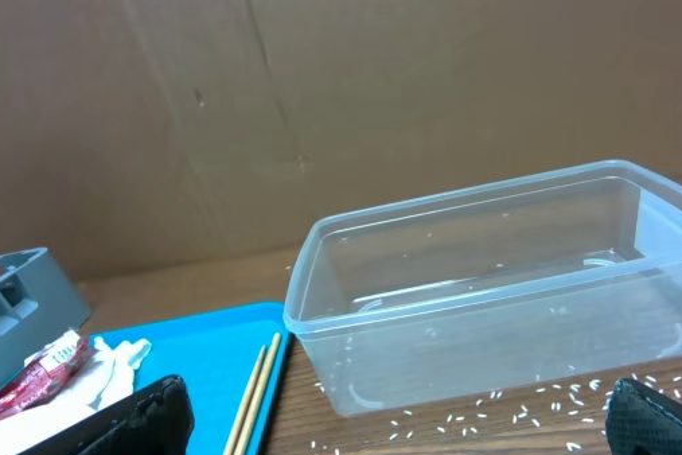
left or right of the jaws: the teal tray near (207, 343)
Left
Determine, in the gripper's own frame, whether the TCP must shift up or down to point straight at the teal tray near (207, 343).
Down
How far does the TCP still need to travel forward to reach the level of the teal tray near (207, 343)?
11.9 in
